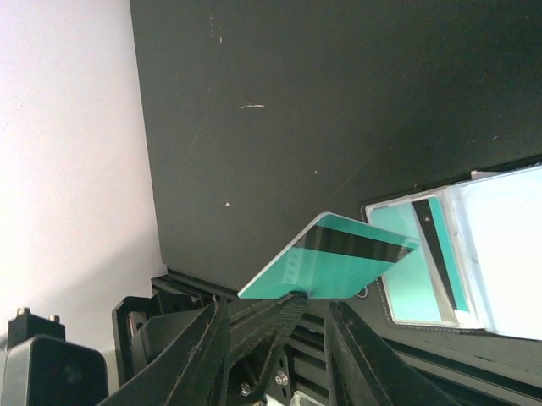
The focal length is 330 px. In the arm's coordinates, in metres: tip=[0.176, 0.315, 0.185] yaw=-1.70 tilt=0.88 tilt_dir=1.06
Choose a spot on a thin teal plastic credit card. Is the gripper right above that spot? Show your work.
Thin teal plastic credit card: pixel (340, 254)
Where the gripper would land: (477, 229)
Error right in the picture ≈ -0.014 m
Error up in the picture ≈ 0.006 m (measured in the arm's xy plane; from this camera angle, the point appears below the landing spot)
Picture right, in the arm's axes = (cos(yaw), sin(yaw)) = (cos(-1.70), sin(-1.70)) = (-0.129, -0.992)
Picture up, in the arm's axes = (-sin(yaw), cos(yaw)) = (0.992, -0.129)
Move = error right · picture right + error up · picture up = -0.014 · (-0.129, -0.992) + 0.006 · (0.992, -0.129) = (0.008, 0.013) m
Goal = tip + move = (0.176, 0.315) + (0.008, 0.013) = (0.184, 0.328) m
Distance to move = √(0.008² + 0.013²) = 0.015 m
Lined up (within 0.02 m)? 0.015 < 0.02, so yes
